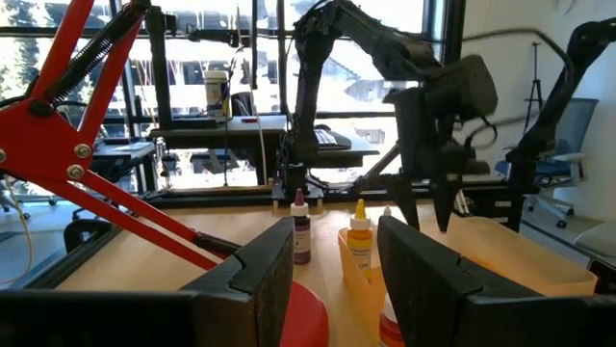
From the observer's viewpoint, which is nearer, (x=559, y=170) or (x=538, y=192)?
(x=538, y=192)

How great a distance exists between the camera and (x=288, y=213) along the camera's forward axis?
0.712 meters

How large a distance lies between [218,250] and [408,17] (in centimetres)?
210.3

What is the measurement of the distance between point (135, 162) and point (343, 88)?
1576 mm

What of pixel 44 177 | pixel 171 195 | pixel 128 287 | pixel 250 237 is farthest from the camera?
pixel 171 195

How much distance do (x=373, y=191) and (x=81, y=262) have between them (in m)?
0.621

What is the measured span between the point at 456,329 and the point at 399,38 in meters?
0.466

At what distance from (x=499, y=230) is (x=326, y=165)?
64.9cm

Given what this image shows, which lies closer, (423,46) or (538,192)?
(423,46)

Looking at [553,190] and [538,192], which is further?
[553,190]

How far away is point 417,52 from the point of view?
432mm

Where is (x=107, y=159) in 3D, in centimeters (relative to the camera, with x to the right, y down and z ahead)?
(-107.7, -9.3, 163.1)

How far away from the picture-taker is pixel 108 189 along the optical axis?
0.219m

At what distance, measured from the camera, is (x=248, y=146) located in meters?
1.124

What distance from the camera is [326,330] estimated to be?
1.102ft

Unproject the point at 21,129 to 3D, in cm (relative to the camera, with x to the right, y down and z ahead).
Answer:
(-17.2, -2.8, 18.3)

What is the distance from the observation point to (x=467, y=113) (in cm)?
38.7

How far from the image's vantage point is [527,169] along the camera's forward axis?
79.1 cm

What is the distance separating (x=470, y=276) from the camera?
6.4cm

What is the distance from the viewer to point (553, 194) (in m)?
2.570

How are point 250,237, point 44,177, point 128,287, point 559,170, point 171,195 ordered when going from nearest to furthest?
point 44,177 < point 128,287 < point 250,237 < point 171,195 < point 559,170

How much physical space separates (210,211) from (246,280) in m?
0.694

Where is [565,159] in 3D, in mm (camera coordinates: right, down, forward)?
(1811, -125, 2189)
